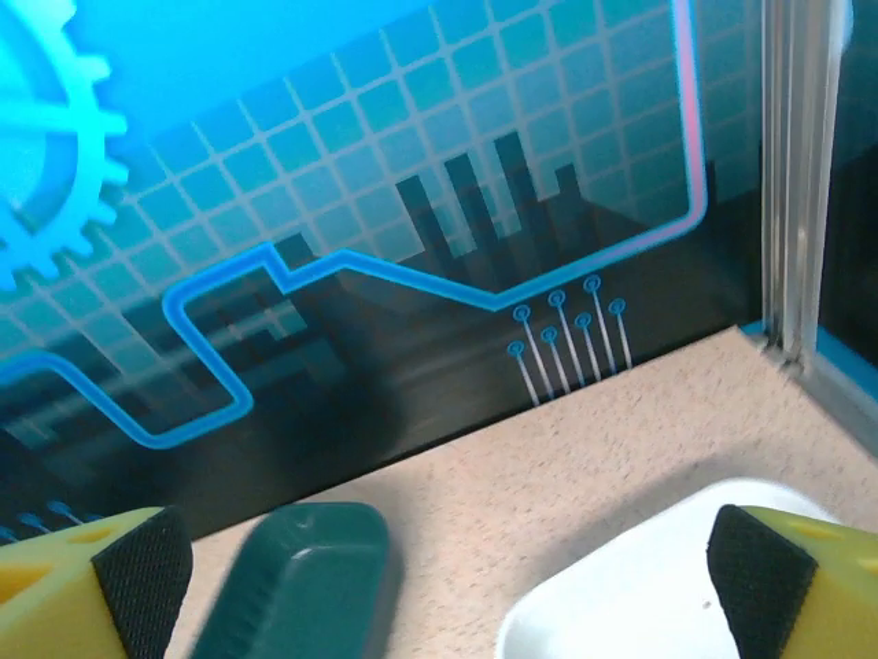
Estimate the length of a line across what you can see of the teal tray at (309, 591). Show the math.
Real size ~ 16.0 cm
Edge pixels: (227, 580), (399, 580)
Size in the image = 399 - 227 = 172 px
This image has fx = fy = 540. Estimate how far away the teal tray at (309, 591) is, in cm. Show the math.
Depth = focal length * real size / size in the image = 540 * 16.0 / 172 = 50.2 cm
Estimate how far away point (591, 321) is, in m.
0.542
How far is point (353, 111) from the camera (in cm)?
39.3
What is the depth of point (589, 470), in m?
0.505
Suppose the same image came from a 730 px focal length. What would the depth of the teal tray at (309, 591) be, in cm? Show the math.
Depth = focal length * real size / size in the image = 730 * 16.0 / 172 = 67.9 cm
